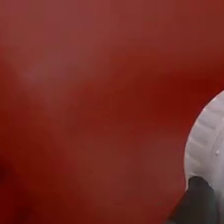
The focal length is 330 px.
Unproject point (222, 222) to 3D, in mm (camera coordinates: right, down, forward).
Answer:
(31, 32, 87)

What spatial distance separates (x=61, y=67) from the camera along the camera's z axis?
24.4 centimetres

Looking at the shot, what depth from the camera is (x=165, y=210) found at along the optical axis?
0.254 metres

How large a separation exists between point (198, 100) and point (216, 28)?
56 millimetres

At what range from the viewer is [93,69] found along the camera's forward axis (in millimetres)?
244

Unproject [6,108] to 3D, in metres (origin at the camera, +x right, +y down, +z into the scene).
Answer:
(-0.070, -0.002, 0.246)

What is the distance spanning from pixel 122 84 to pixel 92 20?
0.049 meters

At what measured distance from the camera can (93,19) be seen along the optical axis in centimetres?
24.0

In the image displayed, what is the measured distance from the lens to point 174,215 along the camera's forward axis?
7.4 cm

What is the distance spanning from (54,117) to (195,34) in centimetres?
12.0

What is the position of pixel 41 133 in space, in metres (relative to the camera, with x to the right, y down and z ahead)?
(-0.048, 0.016, 0.248)

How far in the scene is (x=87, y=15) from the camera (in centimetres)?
24.0

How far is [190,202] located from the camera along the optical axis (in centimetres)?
8.1

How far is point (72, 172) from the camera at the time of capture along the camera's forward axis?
25.2 centimetres

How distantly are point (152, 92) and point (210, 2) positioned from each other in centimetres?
8.0

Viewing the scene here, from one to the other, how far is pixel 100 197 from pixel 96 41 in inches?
4.56

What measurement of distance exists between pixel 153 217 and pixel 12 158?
113 mm

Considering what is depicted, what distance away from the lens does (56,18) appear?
24.1 cm
